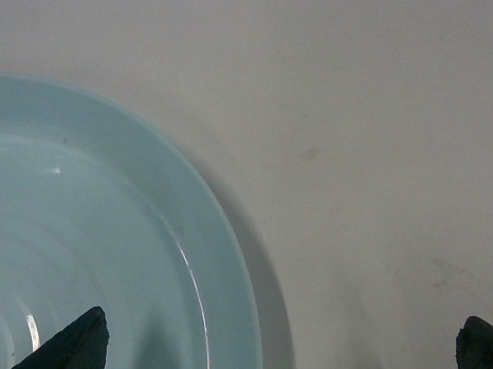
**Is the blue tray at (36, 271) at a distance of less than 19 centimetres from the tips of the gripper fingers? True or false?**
True.

